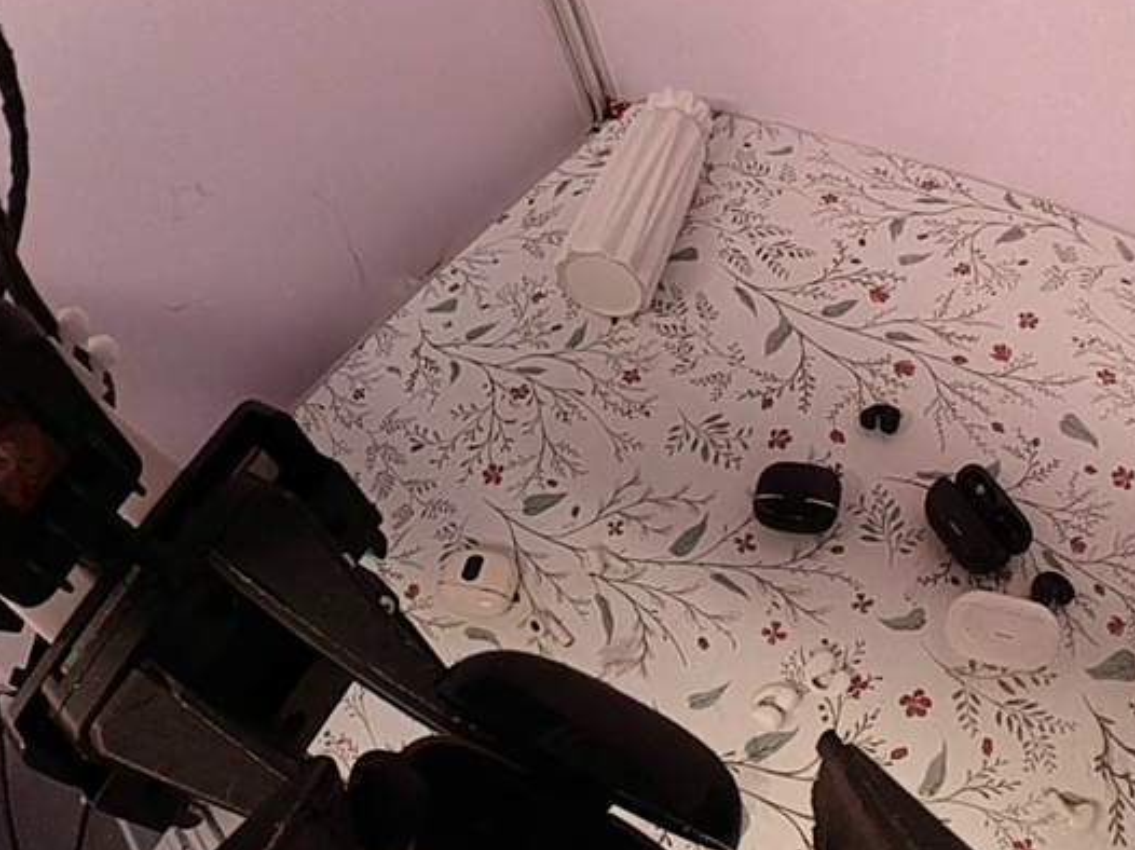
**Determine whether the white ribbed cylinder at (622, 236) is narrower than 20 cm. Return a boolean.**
True

